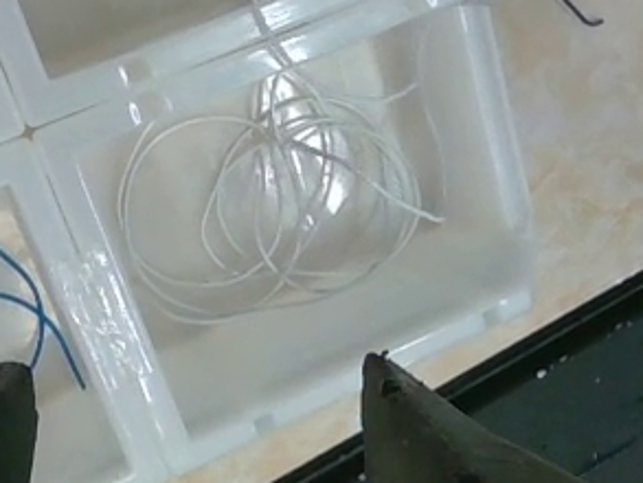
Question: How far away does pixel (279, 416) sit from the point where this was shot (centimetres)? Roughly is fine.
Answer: approximately 28 centimetres

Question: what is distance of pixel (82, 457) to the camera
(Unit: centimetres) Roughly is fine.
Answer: approximately 26 centimetres

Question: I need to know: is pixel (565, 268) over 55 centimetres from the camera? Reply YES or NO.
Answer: NO

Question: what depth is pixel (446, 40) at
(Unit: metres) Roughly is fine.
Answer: approximately 0.33 metres

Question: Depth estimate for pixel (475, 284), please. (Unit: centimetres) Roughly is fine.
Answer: approximately 32 centimetres

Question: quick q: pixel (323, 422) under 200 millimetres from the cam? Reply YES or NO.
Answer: NO

